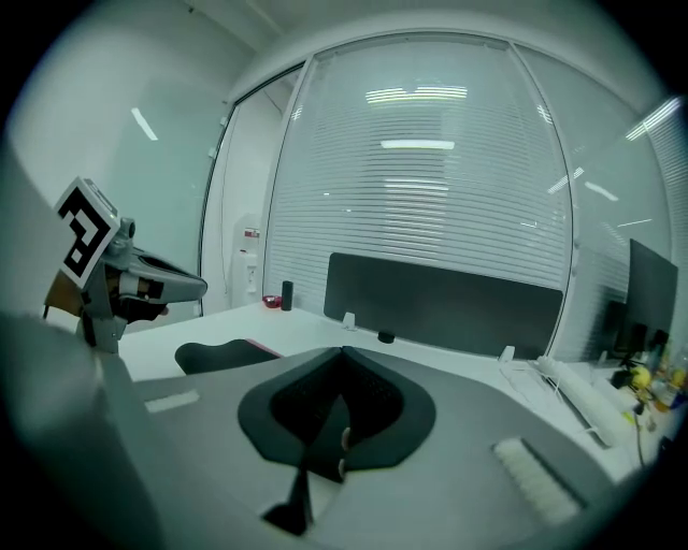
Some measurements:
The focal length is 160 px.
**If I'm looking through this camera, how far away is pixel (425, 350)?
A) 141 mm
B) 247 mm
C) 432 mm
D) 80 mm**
C

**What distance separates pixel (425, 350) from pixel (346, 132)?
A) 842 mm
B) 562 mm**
A

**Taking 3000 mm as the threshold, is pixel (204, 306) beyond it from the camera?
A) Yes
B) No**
B

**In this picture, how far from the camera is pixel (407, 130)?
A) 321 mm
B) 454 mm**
B

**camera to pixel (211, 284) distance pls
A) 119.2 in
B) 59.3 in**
B

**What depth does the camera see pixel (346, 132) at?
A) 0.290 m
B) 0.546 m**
B

